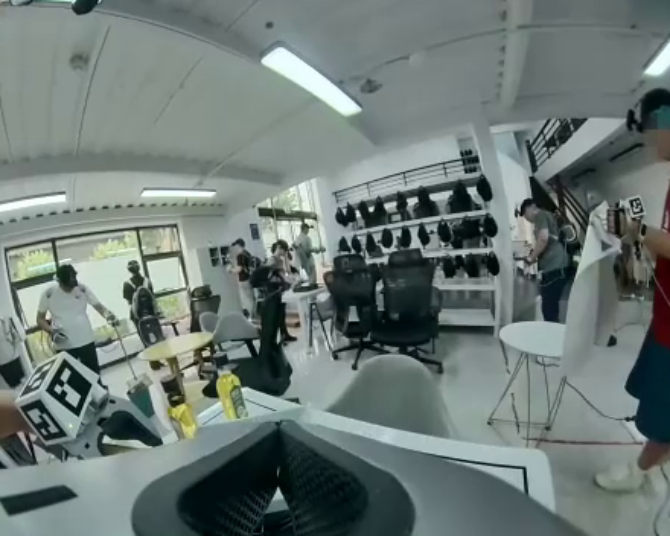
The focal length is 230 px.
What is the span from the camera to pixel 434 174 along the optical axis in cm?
821.9

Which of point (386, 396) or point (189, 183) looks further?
point (189, 183)

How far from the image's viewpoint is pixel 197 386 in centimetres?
155.8

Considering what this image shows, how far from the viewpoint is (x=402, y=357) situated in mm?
781

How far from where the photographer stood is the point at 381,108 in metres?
2.765

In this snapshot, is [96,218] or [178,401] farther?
[96,218]

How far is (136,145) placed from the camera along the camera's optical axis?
1931 mm

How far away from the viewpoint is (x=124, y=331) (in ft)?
10.484

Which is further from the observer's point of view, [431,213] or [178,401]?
[431,213]

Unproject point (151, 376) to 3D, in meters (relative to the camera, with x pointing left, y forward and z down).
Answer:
(2.516, 2.298, 1.475)

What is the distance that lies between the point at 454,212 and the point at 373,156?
170.8 centimetres

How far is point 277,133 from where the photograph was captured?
9.277 feet

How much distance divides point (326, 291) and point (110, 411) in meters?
2.821

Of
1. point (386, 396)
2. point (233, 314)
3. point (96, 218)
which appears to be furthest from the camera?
point (96, 218)

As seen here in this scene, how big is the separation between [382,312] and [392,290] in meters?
0.261

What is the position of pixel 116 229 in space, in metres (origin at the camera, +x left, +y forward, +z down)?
(4.155, 3.267, -0.967)

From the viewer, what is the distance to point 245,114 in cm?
225.0

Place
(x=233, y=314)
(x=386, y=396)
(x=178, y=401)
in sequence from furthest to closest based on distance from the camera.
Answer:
(x=233, y=314) → (x=386, y=396) → (x=178, y=401)

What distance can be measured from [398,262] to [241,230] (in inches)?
162.25

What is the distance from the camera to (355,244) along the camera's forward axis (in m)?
3.283

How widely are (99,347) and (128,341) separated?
56.4cm

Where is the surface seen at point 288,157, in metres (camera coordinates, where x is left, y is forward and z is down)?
(0.696, 3.659, -1.839)

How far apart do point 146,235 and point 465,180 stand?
550.6 cm
